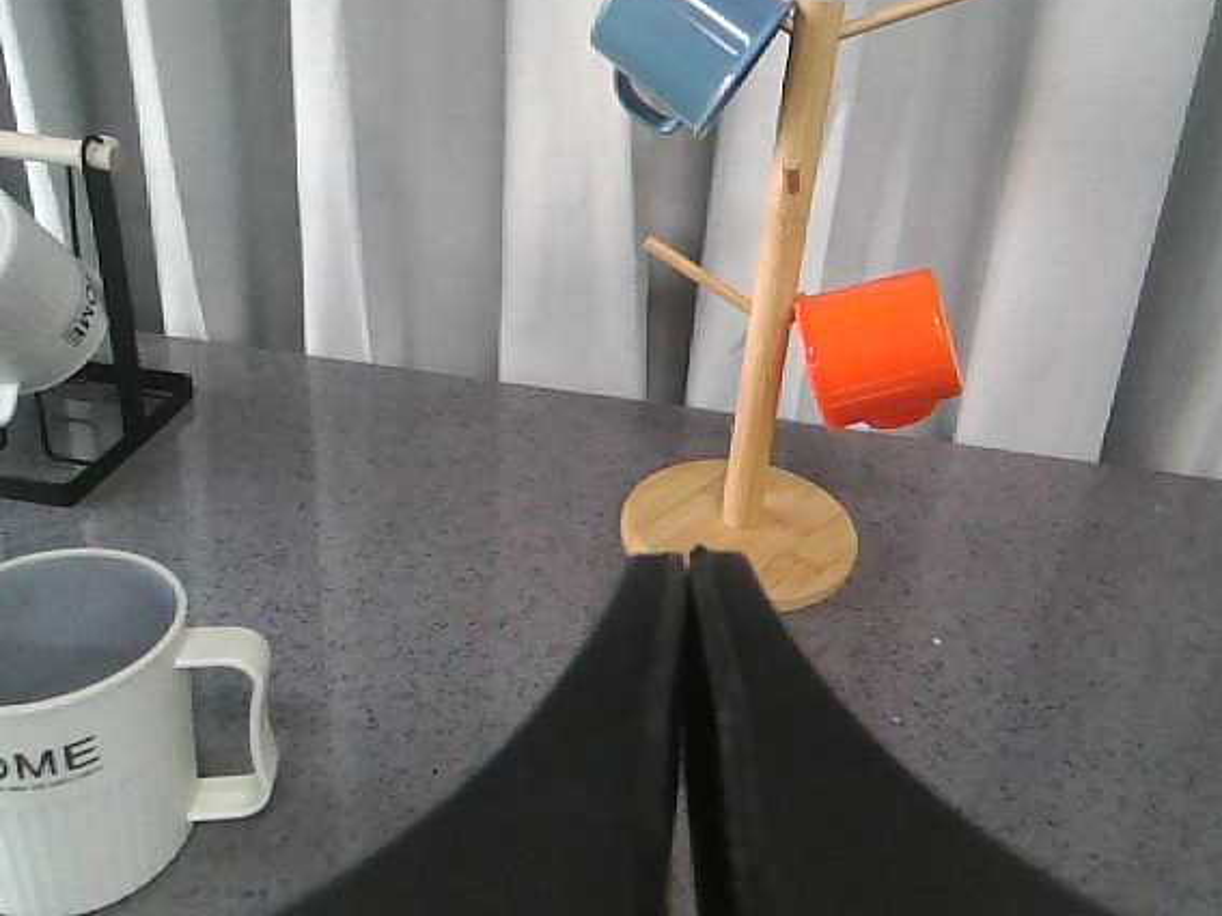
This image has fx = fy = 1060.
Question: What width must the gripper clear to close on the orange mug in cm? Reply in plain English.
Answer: Looks like 6.6 cm.

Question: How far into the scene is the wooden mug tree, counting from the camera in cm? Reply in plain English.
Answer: 57.3 cm.

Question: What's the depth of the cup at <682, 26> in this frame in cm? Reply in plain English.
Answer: It's 45.0 cm away.

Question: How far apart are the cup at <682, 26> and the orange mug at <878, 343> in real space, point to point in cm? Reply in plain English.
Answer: They're about 16.9 cm apart.

